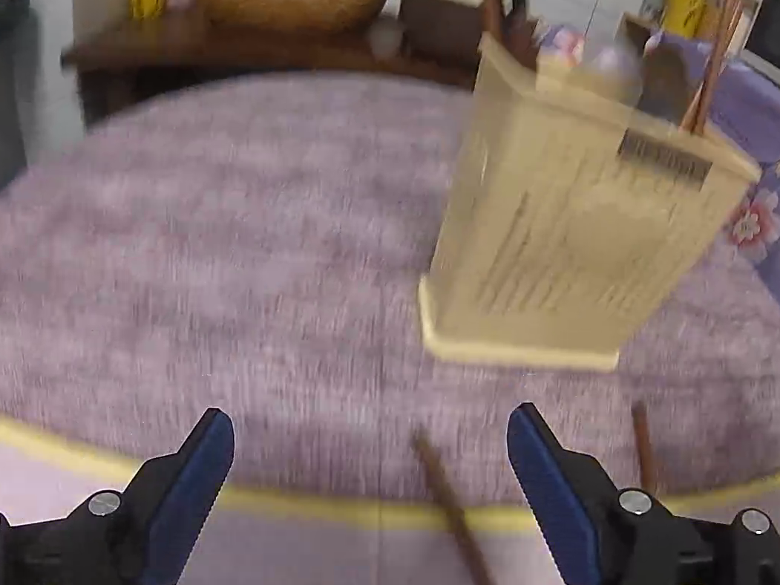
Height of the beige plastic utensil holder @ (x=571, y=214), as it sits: 15.1 cm
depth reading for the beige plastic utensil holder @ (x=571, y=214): 17.6 cm
